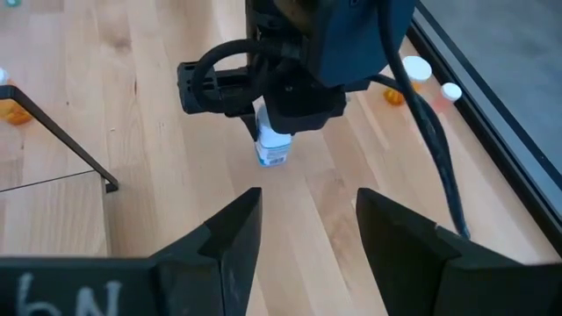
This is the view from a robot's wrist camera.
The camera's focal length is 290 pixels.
**How far forward is the orange bottle located at [14, 114], measured from the fingertips along where the gripper points in millimeters? Roughly is fine.**
248 millimetres

**What's the move from fingertips to the black strip located at [541, 210], per gripper axis in millimeters? Roughly is fine.**
343 millimetres to the right, 146 millimetres down and 238 millimetres forward

**What's the planar correction from the current tool axis to the white cap located at [416, 66] in millimeters? Roughly is fine.**
183 millimetres to the right and 35 millimetres up

**You're trying to reach the orange bottle located at [14, 114]. Move left or right?**
left

**Is the robot's tool lined up with the white bottle located at [274, 143], allowing 30 millimetres of error?**
no

**Question for the scene: gripper goes 600 millimetres ahead in its facing direction — is the white cap located at [416, 66] still beyond it?**
no

**In gripper-forward terms, how far away is the white bottle located at [274, 143] from the tips in millimeters? Roughly is fine.**
214 millimetres

